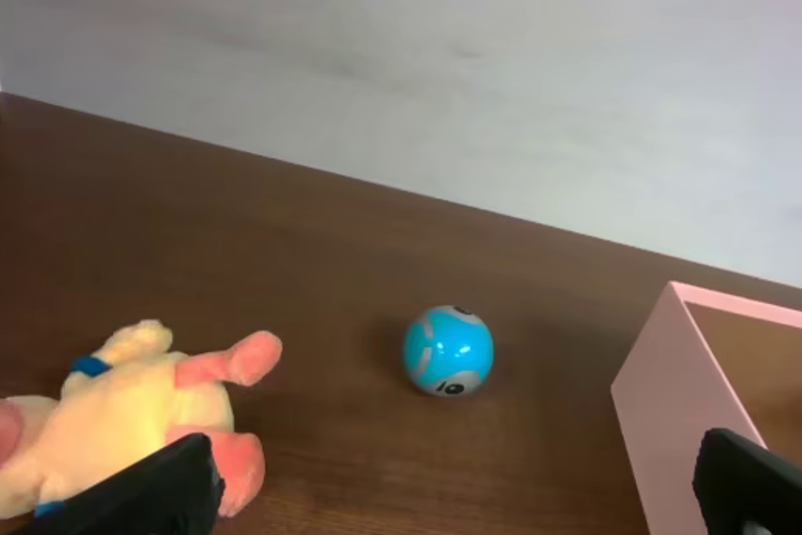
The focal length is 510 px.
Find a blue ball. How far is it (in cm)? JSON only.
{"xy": [449, 348], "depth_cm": 31.1}
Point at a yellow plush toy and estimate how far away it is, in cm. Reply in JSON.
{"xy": [48, 444], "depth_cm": 21.7}
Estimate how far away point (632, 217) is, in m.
0.622
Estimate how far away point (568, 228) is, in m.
0.632
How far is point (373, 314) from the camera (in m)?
0.400
